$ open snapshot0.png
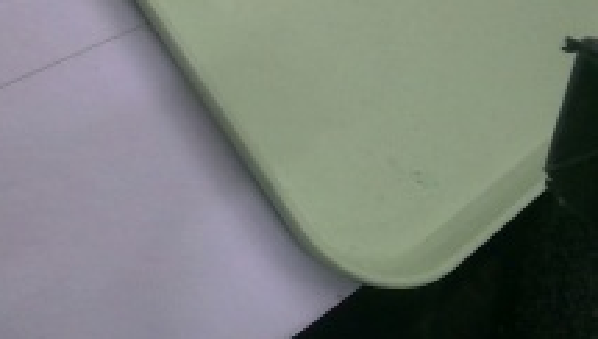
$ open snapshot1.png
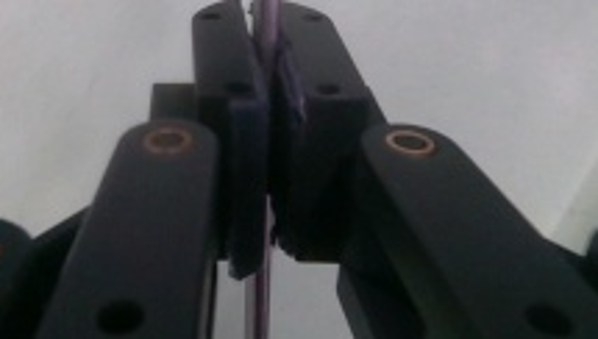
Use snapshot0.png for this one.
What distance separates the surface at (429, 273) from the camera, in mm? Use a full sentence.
The z-distance from the camera to the surface at (429, 273) is 187 mm.

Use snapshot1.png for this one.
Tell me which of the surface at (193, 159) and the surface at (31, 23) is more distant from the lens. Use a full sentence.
Of the two, the surface at (193, 159) and the surface at (31, 23), the farther is the surface at (31, 23).

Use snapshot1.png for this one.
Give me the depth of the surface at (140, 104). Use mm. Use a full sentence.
Along the camera's viewing axis, the surface at (140, 104) is 143 mm out.

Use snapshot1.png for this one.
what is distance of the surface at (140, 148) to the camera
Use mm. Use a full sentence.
Looking through the camera, the surface at (140, 148) is about 76 mm away.

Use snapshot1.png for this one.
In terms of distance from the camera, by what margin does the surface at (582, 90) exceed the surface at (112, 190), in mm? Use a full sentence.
The surface at (582, 90) sits deeper in the scene than the surface at (112, 190), by 112 mm.

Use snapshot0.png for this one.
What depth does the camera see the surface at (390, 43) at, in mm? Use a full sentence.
The camera is separated from the surface at (390, 43) by 224 mm.

